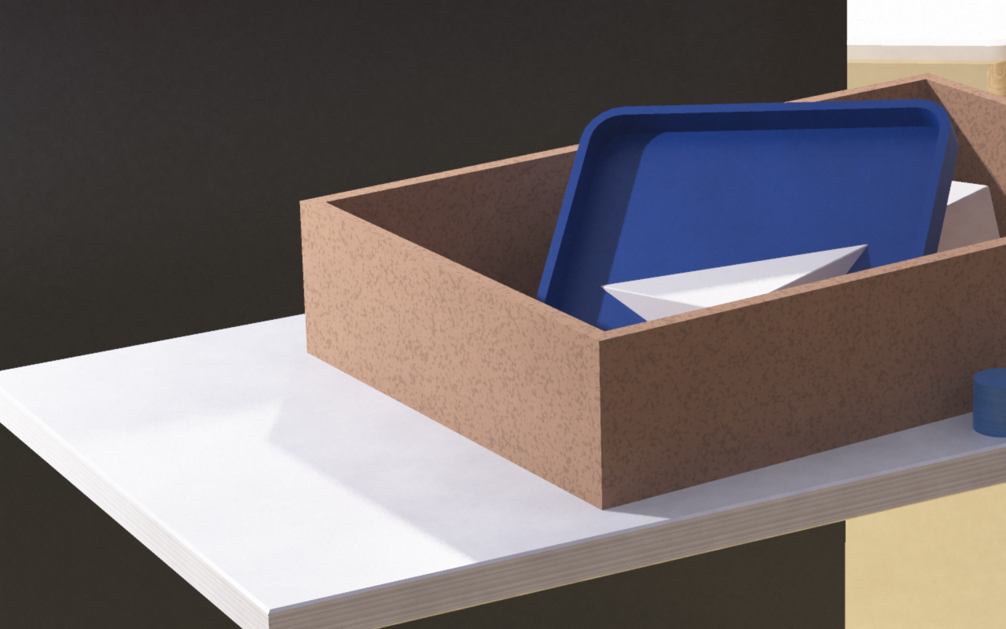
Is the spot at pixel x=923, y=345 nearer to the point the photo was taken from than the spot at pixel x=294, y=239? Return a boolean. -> True
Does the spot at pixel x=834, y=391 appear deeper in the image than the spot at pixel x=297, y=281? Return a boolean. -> False
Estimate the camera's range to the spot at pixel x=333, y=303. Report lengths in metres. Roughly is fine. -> Approximately 2.7 m.
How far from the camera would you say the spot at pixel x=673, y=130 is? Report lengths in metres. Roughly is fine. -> Approximately 2.8 m.
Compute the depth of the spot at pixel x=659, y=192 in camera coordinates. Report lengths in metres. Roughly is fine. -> Approximately 2.7 m.
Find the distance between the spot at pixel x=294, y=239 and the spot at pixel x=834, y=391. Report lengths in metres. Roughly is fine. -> Approximately 0.7 m.
